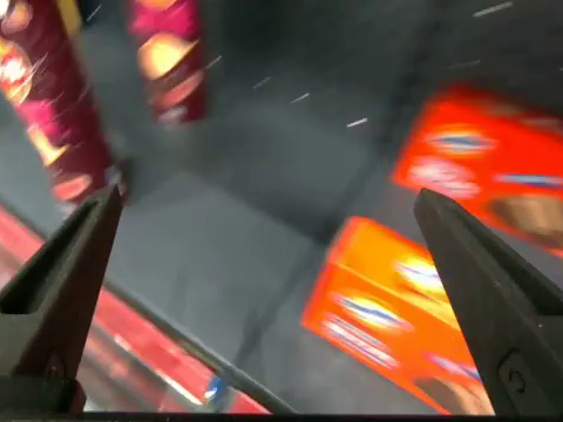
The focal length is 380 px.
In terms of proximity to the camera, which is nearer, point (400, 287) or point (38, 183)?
point (400, 287)

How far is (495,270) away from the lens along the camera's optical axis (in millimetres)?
91

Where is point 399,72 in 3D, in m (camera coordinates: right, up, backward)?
(0.120, 0.143, -0.406)

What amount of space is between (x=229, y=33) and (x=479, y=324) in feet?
1.466

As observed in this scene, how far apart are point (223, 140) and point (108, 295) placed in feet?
0.663

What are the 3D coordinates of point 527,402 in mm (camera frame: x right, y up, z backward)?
(47, -37, -78)

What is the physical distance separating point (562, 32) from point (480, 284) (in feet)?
1.105

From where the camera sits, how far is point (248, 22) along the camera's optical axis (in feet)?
1.432

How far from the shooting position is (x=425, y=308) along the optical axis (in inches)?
8.32

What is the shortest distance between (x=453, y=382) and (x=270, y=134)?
11.41 inches

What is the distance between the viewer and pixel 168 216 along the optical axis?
0.347 meters

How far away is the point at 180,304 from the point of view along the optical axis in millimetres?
299

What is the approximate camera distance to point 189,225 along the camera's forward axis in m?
0.344

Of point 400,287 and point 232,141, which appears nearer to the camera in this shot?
point 400,287

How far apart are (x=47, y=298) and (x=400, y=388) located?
270mm

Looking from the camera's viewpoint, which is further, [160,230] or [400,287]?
[160,230]

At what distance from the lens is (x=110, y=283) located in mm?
303

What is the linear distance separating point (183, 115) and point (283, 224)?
0.173 meters

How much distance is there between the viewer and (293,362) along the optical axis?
11.16 inches

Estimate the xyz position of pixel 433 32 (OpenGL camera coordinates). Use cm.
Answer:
(13.9, 16.6, -36.7)

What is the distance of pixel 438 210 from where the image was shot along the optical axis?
11.2 cm
